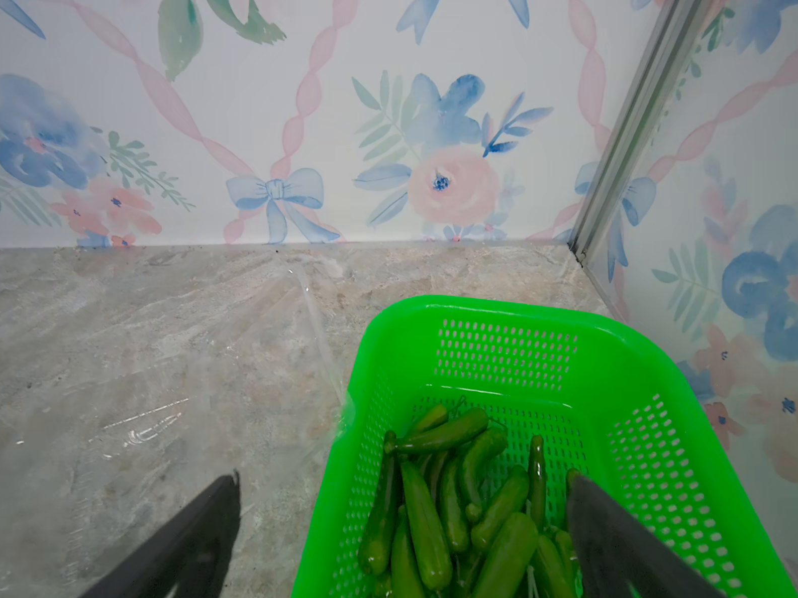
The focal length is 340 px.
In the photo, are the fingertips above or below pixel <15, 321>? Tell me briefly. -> In the photo, the fingertips are below pixel <15, 321>.
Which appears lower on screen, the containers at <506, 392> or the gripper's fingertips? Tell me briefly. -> In the frame, the gripper's fingertips appear lower than the containers at <506, 392>.
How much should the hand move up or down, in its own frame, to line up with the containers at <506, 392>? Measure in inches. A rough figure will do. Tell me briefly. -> Move 6 inches down.
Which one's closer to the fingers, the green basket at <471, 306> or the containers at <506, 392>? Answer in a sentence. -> The fingertips lie closer to one of the green basket at <471, 306> and the containers at <506, 392>: the green basket.
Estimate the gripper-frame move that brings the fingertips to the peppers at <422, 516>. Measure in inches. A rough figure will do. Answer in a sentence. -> From the current fingertip position, the peppers at <422, 516> are reached by moving 0 inches right, 6 inches down and 3 inches forward.
